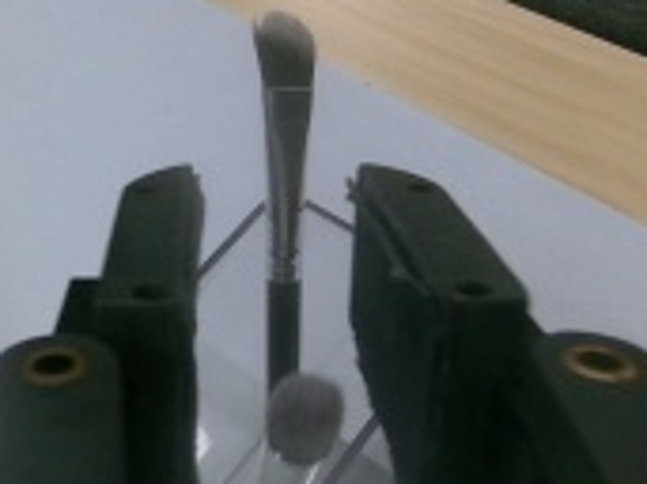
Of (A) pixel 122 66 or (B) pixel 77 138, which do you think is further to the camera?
(A) pixel 122 66

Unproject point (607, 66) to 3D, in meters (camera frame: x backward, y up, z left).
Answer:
(-0.373, 0.077, -0.121)

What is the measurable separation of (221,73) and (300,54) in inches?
7.47

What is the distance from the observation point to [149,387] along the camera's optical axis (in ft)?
0.254

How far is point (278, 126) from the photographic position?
15.7 centimetres

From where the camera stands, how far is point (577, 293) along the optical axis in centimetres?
27.8

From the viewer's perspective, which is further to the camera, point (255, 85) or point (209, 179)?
point (255, 85)

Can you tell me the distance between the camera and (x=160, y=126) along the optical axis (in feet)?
1.043

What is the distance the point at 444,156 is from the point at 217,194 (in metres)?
0.085

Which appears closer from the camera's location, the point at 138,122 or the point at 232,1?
the point at 138,122

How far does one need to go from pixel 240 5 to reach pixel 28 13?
0.103 meters

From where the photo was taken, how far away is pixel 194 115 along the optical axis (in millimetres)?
322

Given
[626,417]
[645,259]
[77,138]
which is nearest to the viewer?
[626,417]

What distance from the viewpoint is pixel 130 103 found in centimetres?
32.5

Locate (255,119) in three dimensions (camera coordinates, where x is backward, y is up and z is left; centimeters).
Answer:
(-32.3, 4.9, 2.8)

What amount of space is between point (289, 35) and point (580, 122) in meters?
0.228

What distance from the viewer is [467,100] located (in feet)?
1.176

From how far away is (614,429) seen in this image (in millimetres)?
67

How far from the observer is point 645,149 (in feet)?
1.123

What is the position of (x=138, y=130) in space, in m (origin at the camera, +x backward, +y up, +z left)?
(-0.317, 0.044, 0.074)

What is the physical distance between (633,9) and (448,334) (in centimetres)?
145.7

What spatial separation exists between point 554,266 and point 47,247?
17.3cm

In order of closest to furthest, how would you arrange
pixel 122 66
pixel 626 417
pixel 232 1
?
pixel 626 417 → pixel 122 66 → pixel 232 1
